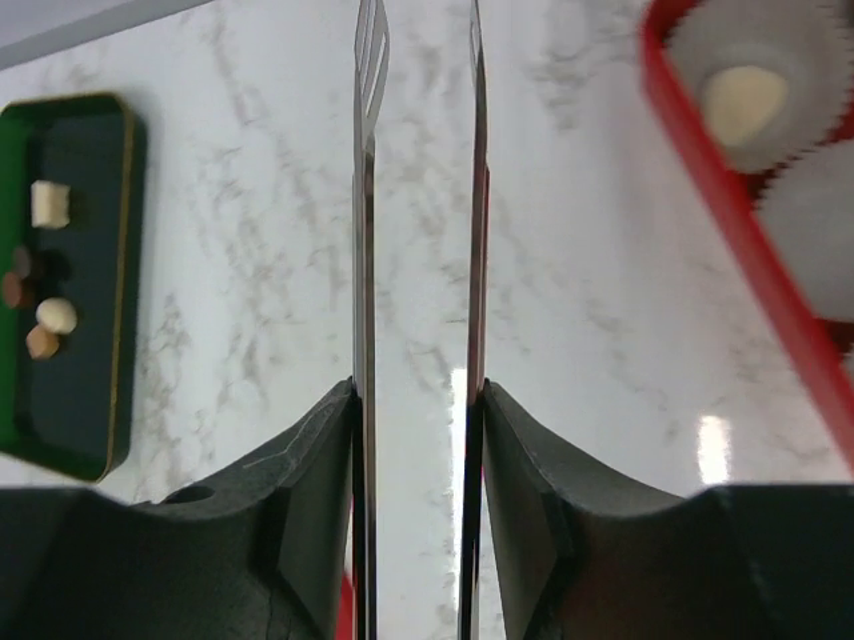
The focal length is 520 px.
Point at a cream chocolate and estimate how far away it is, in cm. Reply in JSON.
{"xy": [745, 100], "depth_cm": 23.4}
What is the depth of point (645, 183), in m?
0.269
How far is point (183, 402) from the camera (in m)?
0.404
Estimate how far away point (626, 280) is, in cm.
27.3
